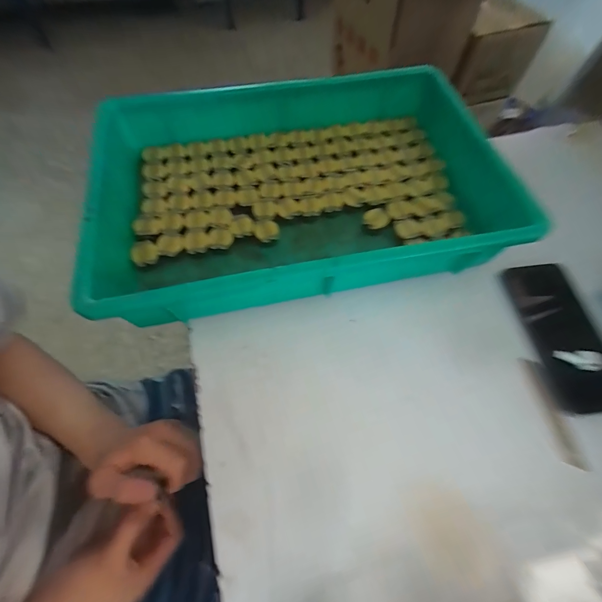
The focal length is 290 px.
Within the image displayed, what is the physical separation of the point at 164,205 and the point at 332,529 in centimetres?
37.2

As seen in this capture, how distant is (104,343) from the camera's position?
3.529ft

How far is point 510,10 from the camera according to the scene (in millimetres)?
843

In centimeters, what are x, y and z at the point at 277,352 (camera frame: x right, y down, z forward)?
(-2.4, 5.2, 30.0)

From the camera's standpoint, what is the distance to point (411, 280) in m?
0.327

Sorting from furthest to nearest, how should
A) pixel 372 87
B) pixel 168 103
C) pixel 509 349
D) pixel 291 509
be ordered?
pixel 372 87
pixel 168 103
pixel 509 349
pixel 291 509

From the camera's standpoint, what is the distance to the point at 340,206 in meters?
0.357

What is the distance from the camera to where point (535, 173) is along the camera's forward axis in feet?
1.527

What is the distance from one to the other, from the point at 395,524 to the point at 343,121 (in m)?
0.494

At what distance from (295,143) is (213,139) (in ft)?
0.360

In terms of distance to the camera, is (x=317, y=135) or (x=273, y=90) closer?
(x=273, y=90)

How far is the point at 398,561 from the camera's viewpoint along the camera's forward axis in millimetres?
226

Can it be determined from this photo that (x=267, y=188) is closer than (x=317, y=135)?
Yes

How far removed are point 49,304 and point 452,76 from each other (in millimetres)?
1567

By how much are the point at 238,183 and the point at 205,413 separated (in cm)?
27.1

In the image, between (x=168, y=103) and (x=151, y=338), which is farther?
(x=151, y=338)

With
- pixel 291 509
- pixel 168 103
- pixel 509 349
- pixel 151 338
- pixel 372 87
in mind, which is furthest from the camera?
pixel 151 338

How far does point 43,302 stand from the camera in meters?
1.104

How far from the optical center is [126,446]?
0.275 m

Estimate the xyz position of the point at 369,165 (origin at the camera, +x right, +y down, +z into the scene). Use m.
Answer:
(0.090, -0.177, 0.384)

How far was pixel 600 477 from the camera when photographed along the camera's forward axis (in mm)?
250

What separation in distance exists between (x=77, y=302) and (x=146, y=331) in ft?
3.101

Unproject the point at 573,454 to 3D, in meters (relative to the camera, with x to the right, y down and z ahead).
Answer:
(0.242, 0.136, 0.261)
